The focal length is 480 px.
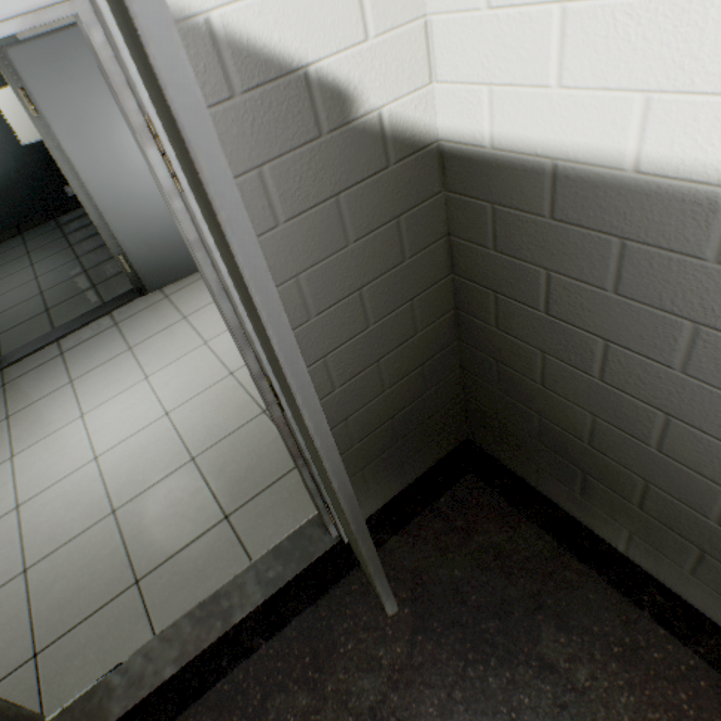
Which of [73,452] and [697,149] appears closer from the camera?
[697,149]

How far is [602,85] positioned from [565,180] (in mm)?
236

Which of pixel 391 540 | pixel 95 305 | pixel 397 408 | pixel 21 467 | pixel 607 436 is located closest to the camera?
pixel 607 436

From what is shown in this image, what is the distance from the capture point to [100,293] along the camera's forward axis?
15.1 ft

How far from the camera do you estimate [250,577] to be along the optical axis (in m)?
2.17

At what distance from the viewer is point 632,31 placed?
948mm

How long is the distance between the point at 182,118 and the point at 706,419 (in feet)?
4.67

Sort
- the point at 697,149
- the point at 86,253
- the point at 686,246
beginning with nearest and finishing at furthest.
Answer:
the point at 697,149, the point at 686,246, the point at 86,253

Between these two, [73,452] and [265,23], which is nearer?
[265,23]

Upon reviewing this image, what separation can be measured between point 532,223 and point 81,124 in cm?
353

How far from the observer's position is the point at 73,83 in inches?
127

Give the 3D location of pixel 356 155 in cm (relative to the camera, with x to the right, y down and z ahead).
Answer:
(-2, -59, 134)

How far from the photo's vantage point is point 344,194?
1.38 m

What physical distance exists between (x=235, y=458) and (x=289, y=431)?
111 cm

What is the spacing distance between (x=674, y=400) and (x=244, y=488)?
1.97 metres

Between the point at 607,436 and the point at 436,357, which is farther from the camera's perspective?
the point at 436,357

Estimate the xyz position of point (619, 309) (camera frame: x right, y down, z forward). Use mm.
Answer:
(691, -139, 1338)

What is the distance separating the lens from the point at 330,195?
135 cm

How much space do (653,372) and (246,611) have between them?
1.81 m

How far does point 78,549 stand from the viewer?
8.04 feet

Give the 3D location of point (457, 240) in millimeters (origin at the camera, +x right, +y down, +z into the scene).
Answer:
(335, -429, 1701)

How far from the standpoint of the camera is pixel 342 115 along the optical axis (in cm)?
126

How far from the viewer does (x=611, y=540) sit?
6.51 feet
